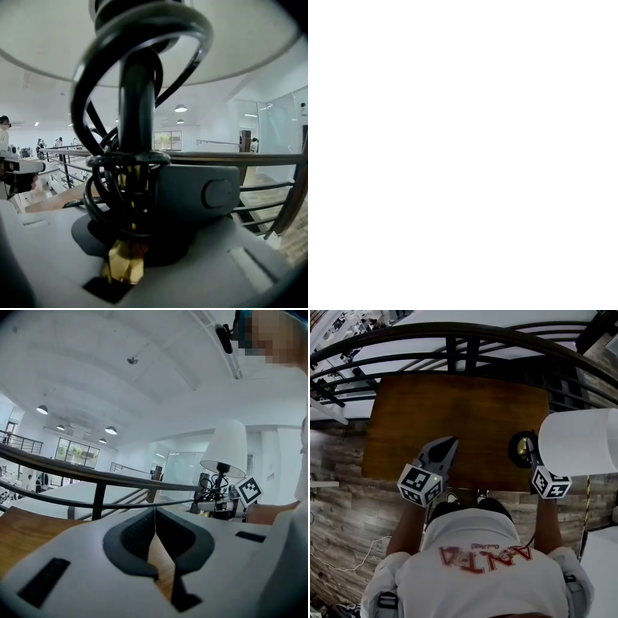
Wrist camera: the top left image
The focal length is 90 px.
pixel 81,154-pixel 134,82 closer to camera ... pixel 134,82
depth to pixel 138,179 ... 3.7 in
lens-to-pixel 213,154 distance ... 19.3 in
